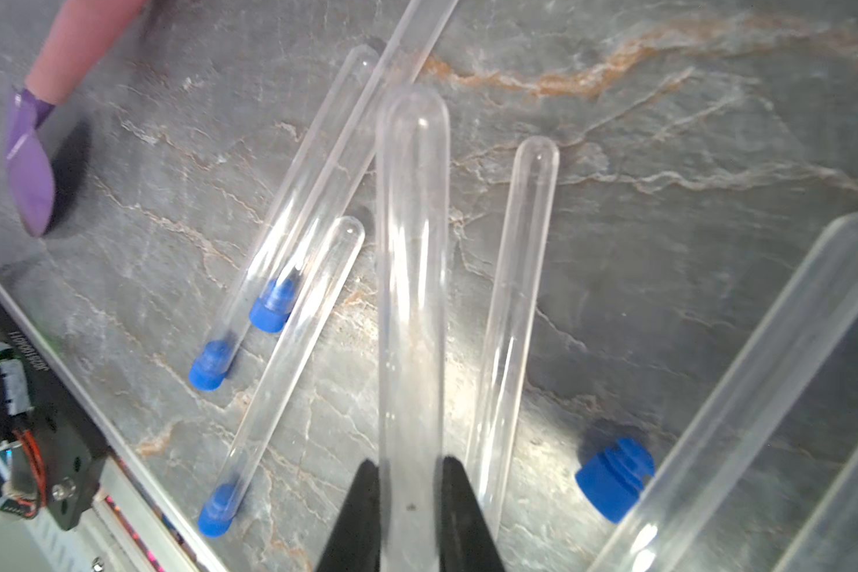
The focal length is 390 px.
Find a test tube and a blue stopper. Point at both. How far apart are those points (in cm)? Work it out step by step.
Test tube: at (851, 258), depth ≈ 9.9 cm
Blue stopper: at (615, 473), depth ≈ 11.5 cm
Offset in the image plane ≈ 7.8 cm
Depth offset = 11.5 - 9.9 = 1.6 cm
Total distance = √(offset in the image plane² + depth offset²) = √(7.8² + 1.6²) = 8.0 cm
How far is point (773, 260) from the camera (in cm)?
10.6
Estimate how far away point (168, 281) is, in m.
0.21
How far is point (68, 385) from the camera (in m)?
0.26
